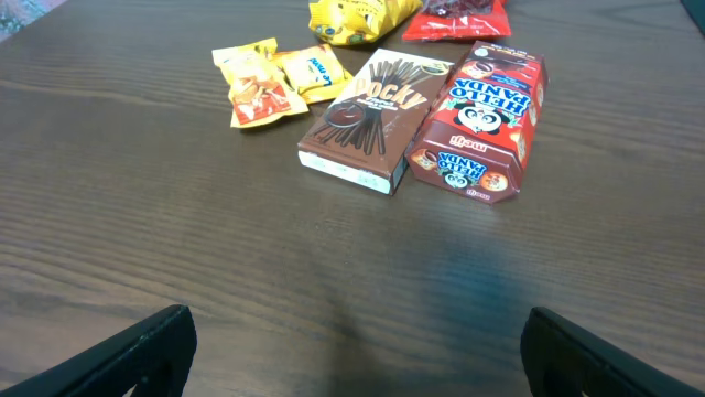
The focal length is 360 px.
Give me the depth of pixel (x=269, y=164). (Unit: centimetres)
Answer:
about 29.0 cm
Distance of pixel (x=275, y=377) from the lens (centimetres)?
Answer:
about 19.3 cm
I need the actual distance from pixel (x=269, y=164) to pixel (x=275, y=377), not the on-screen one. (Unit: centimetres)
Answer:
about 16.0 cm
